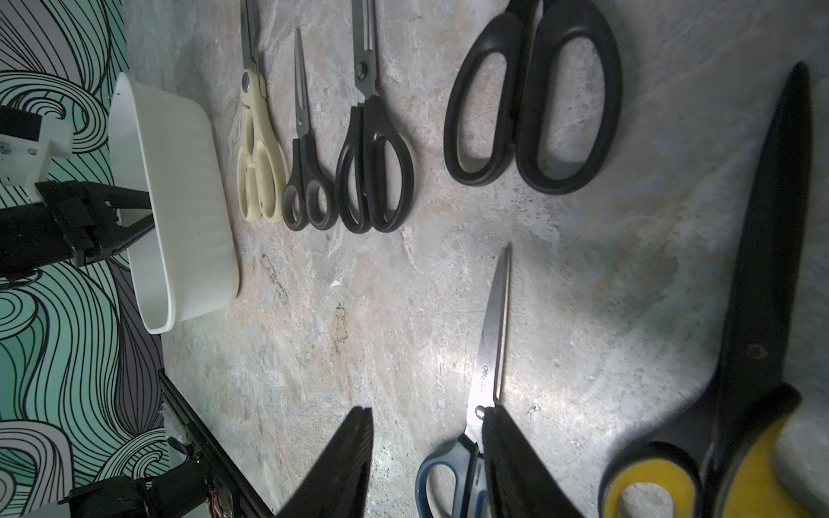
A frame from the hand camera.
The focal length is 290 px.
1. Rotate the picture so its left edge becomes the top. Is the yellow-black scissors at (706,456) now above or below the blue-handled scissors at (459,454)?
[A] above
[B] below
B
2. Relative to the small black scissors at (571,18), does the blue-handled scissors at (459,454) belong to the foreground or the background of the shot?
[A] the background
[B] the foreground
A
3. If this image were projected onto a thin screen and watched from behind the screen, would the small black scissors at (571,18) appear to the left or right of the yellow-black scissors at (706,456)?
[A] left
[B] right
B
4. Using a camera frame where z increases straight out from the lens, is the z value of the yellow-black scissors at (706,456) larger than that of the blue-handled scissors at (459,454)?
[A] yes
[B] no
B
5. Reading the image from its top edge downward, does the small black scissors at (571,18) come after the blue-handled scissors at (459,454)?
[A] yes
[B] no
B
